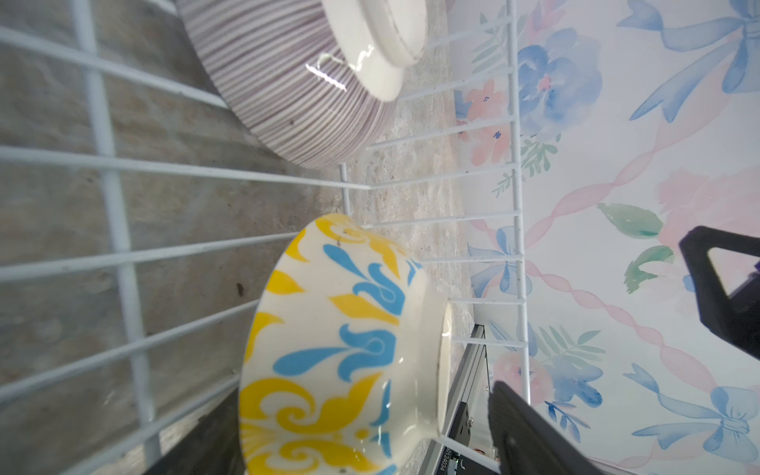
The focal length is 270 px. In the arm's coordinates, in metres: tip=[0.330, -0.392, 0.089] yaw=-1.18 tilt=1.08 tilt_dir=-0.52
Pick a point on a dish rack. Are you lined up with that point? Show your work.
Dish rack: pixel (96, 66)
Where the gripper would land if lowered straight down: (371, 397)
Offset right in the picture ≈ -0.064 m
Offset up in the picture ≈ 0.107 m
Picture right, in the arm's axes = (cos(yaw), sin(yaw)) = (cos(-1.18), sin(-1.18)) = (0.381, -0.925)
Picture up, in the arm's axes = (-sin(yaw), cos(yaw)) = (0.925, 0.381)
Move = offset right × picture right + offset up × picture up = -0.064 × (0.381, -0.925) + 0.107 × (0.925, 0.381) = (0.075, 0.100) m
New position = tip + move = (0.330, -0.392) + (0.075, 0.100) = (0.405, -0.292) m
Length of the move = √(0.075² + 0.100²) = 0.125 m
Lined up (within 0.02 m)? 0.125 ≥ 0.02, so no
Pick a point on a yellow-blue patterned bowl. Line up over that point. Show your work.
Yellow-blue patterned bowl: pixel (344, 383)
Where the gripper would land if lowered straight down: (371, 397)
Offset right in the picture ≈ -0.025 m
Offset up in the picture ≈ 0.015 m
Picture right, in the arm's axes = (cos(yaw), sin(yaw)) = (cos(-1.18), sin(-1.18)) = (0.381, -0.925)
Picture up, in the arm's axes = (-sin(yaw), cos(yaw)) = (0.925, 0.381)
Move = offset right × picture right + offset up × picture up = -0.025 × (0.381, -0.925) + 0.015 × (0.925, 0.381) = (0.004, 0.029) m
New position = tip + move = (0.330, -0.392) + (0.004, 0.029) = (0.334, -0.363) m
Length of the move = √(0.004² + 0.029²) = 0.029 m
Lined up already (within 0.02 m)? 0.029 ≥ 0.02, so no
